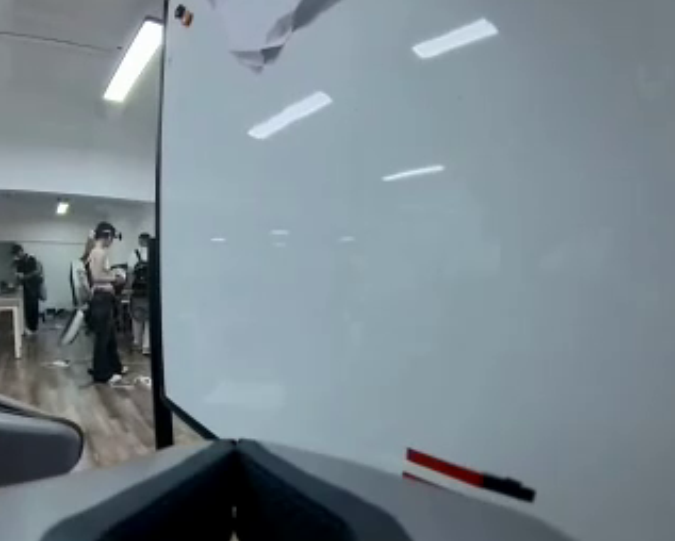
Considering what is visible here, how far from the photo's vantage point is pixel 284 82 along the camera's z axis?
0.324 m

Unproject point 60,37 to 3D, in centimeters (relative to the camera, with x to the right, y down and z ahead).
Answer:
(-230.4, -223.1, 184.4)

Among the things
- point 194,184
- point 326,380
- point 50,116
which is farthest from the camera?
point 50,116

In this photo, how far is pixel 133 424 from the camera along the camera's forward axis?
1.840 meters

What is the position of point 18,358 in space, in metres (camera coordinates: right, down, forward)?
(-3.858, 1.121, 2.618)

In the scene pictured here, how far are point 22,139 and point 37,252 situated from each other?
188.3 centimetres

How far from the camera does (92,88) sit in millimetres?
2627

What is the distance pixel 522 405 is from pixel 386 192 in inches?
6.92

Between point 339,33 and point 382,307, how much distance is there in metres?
0.253

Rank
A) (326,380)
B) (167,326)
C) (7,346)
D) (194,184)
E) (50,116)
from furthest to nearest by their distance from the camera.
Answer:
(7,346), (50,116), (167,326), (194,184), (326,380)

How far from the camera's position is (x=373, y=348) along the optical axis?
0.266 m

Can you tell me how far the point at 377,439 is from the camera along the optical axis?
259mm

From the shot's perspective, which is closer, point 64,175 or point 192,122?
point 192,122

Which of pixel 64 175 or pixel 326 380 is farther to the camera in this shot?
pixel 64 175

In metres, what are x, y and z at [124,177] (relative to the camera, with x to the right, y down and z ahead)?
(-2.520, -1.192, 3.274)

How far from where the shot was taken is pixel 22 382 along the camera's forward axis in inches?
80.71

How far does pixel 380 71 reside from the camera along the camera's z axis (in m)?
0.255

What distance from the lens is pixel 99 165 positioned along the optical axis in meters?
3.020

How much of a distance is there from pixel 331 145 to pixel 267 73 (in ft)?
0.472

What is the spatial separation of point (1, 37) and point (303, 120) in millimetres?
2946

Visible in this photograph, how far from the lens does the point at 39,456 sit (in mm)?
73

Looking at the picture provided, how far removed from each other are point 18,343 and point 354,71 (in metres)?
4.843

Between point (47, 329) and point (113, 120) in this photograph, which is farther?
point (47, 329)
